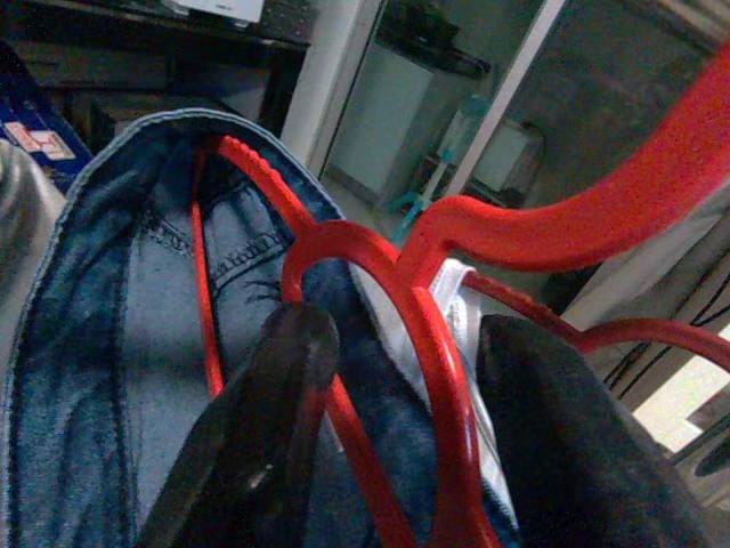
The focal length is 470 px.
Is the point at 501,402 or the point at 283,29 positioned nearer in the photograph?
the point at 501,402

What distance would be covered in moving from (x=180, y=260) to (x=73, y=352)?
4.9 centimetres

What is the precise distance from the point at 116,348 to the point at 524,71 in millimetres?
1104

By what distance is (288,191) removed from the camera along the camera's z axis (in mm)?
144

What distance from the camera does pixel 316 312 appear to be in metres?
0.093

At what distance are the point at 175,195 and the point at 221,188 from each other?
0.81 inches

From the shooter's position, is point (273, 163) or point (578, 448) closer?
point (578, 448)

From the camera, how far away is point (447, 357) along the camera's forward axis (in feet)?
0.304

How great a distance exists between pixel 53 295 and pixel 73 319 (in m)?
0.011

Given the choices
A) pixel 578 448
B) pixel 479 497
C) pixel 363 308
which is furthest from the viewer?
pixel 363 308

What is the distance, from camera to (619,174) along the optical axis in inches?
2.48

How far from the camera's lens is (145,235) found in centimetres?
17.6

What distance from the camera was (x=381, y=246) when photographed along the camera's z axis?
104 millimetres

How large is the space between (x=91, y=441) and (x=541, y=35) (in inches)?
44.89

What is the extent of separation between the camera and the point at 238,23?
879 mm

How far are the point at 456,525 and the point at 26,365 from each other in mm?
150

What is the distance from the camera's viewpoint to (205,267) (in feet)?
0.578

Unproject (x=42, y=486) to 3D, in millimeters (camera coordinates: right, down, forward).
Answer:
(-106, 70, 150)

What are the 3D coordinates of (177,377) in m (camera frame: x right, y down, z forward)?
(-0.072, 0.040, 0.175)

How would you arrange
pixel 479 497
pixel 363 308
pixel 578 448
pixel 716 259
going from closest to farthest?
pixel 578 448
pixel 479 497
pixel 363 308
pixel 716 259

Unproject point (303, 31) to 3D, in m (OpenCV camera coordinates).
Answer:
(-0.139, -0.536, 1.018)

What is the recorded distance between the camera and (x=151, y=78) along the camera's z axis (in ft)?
3.410

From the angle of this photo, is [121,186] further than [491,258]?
Yes
